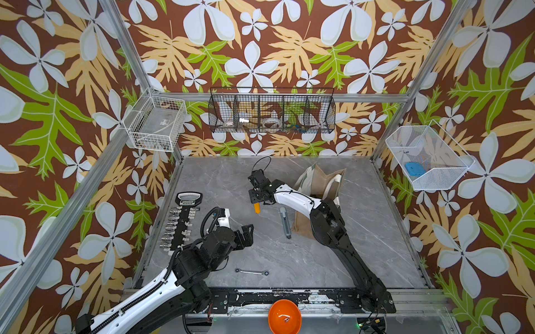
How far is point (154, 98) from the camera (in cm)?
91.3
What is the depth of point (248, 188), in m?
1.094
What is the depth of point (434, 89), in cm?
82.7
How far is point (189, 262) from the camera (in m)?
0.526
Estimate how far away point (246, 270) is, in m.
0.826
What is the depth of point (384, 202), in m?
1.050
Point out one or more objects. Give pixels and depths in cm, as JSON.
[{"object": "white wire basket", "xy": [154, 123], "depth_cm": 86.1}, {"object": "blue object in basket", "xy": [414, 169], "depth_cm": 82.4}, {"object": "black socket set rail", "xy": [177, 228], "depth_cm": 93.0}, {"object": "black wire basket", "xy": [287, 110], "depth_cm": 98.2}, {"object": "white mesh basket", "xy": [430, 160], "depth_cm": 83.1}, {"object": "small silver wrench", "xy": [265, 272], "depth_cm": 82.1}]
